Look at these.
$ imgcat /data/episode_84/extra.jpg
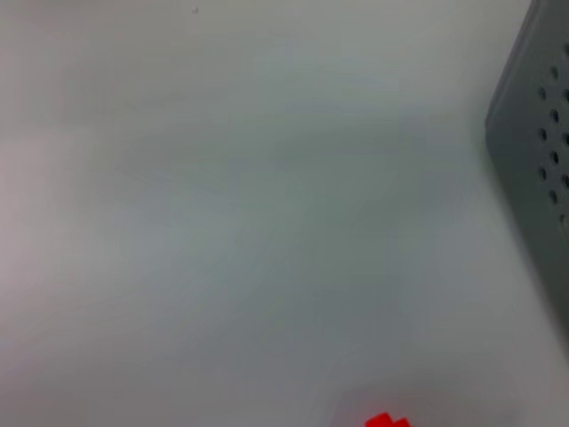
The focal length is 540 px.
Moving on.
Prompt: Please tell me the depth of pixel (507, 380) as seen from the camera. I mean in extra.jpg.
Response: about 0.204 m

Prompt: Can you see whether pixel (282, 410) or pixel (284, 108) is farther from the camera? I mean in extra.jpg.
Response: pixel (284, 108)

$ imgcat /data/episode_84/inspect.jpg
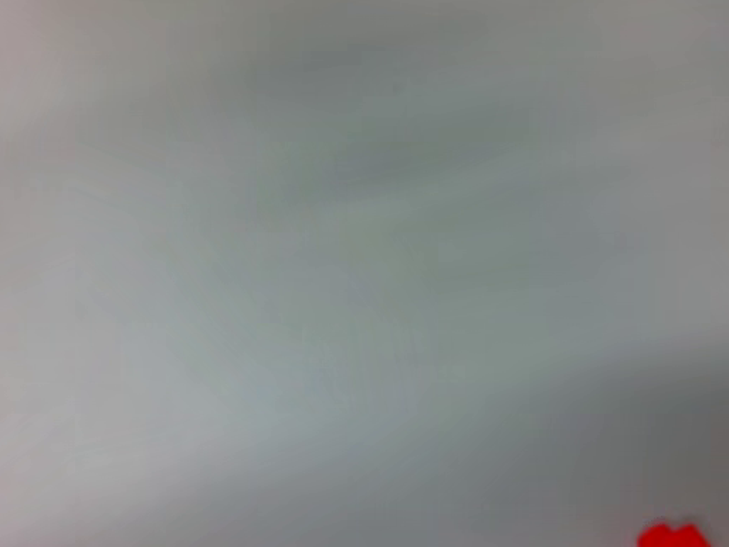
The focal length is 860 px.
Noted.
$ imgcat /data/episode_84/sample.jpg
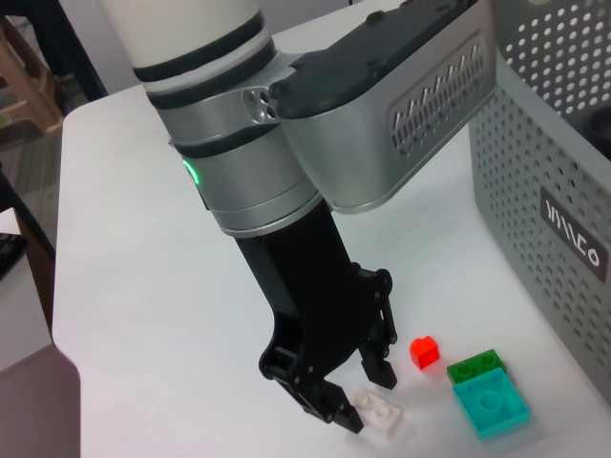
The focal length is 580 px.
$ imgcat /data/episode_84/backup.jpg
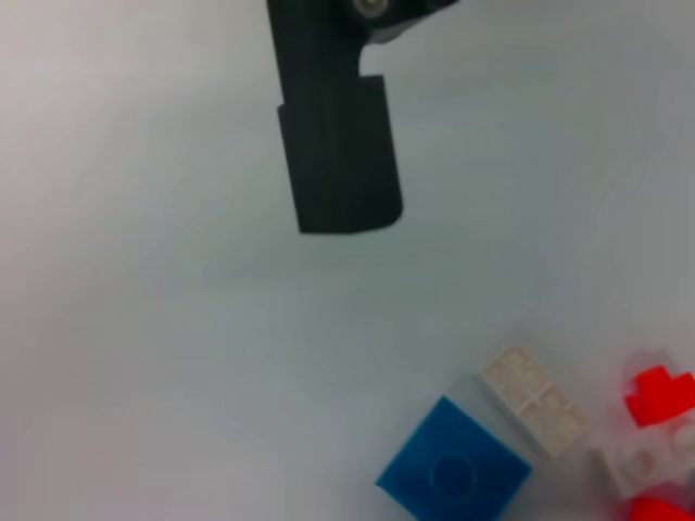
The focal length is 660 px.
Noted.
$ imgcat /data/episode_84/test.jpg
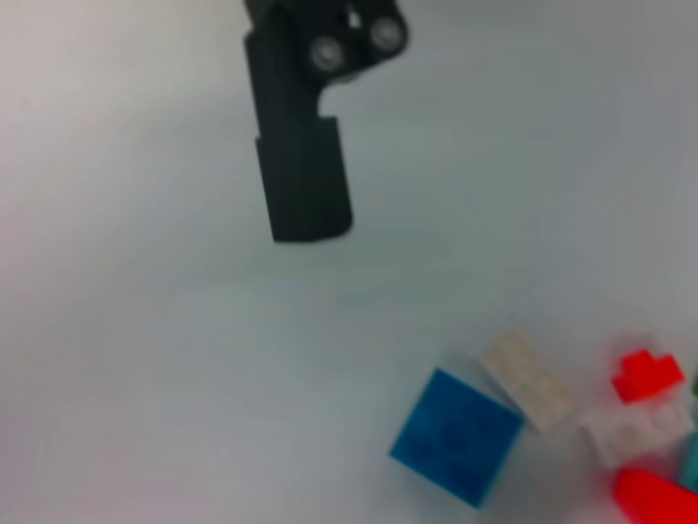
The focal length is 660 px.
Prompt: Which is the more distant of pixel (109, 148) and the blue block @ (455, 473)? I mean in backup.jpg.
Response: pixel (109, 148)

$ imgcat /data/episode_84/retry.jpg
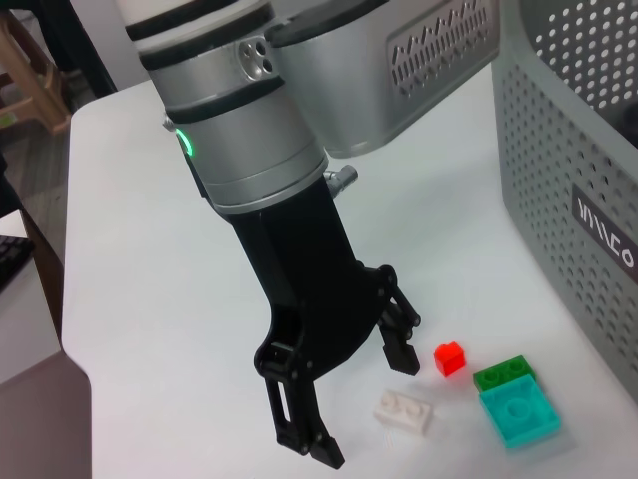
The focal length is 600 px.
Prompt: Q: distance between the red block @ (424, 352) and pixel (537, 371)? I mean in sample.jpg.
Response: about 0.067 m

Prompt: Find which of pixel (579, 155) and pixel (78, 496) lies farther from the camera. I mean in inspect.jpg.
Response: pixel (579, 155)

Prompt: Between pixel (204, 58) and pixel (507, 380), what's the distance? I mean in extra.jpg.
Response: about 0.210 m

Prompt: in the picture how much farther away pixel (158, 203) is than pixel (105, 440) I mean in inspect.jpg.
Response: about 0.083 m

